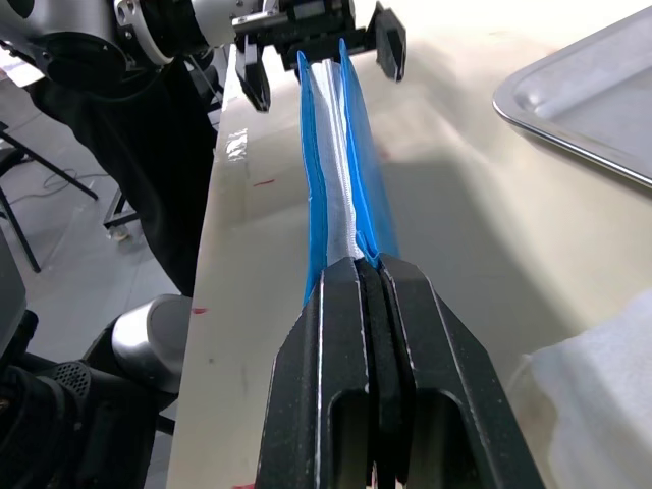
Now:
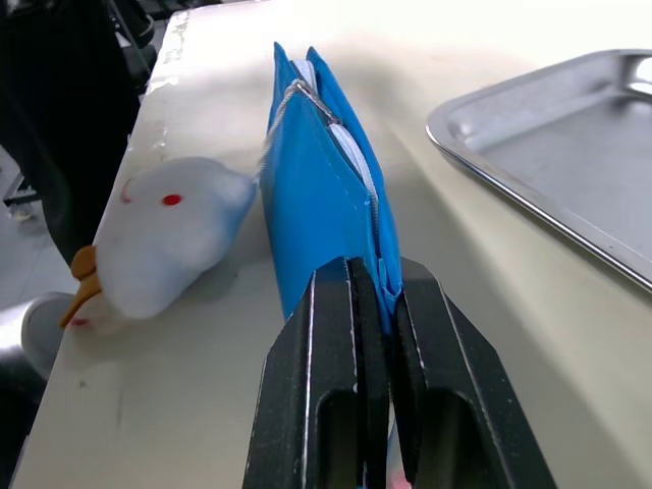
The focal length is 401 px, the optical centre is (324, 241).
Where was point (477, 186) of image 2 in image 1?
[552, 154]
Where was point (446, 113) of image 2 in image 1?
[513, 85]
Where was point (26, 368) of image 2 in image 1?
[154, 359]
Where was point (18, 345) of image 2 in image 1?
[146, 341]
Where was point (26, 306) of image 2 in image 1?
[145, 308]
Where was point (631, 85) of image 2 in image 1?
out of view
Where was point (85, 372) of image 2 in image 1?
[210, 350]
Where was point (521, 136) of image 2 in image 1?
[596, 96]
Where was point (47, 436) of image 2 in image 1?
[190, 401]
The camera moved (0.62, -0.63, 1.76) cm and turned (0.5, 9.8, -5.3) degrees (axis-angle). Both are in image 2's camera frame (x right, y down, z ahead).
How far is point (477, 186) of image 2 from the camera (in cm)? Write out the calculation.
In image 1: (552, 154)
Lens distortion: small
Corrected for the turn = (552, 154) rotated by (-0.5, -9.8, 5.3) degrees = (474, 181)
Shift in y = 181 - 186 = -5 px, too small to triangulate
Depth ~ 23.6 cm
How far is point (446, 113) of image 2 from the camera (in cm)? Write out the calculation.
In image 1: (513, 85)
Lens distortion: small
Corrected for the turn = (513, 85) rotated by (-0.5, -9.8, 5.3) degrees = (447, 113)
Shift in x = 447 - 446 = 1 px, too small to triangulate
Depth ~ 25.7 cm
